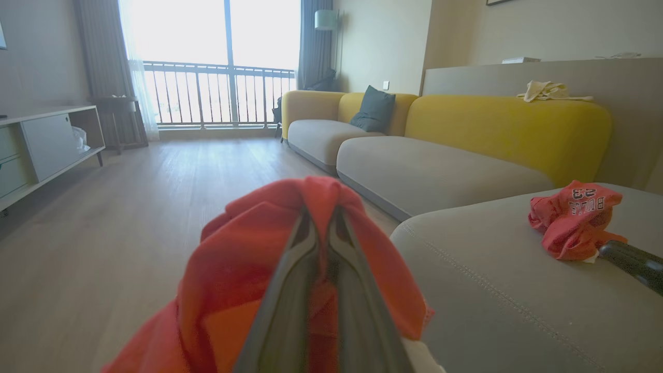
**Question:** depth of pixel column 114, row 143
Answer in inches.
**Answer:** 96.0in

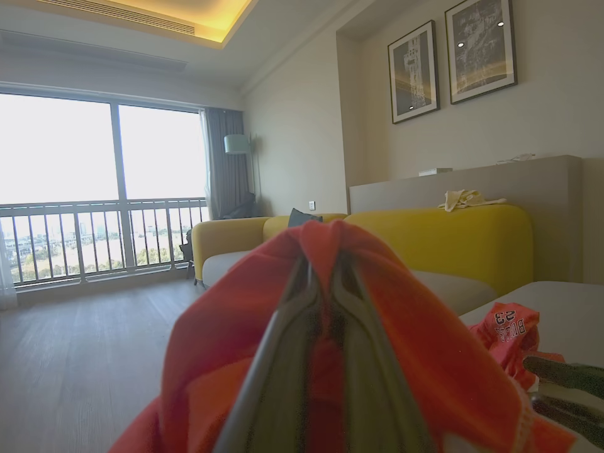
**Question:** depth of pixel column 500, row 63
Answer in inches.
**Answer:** 62.2in

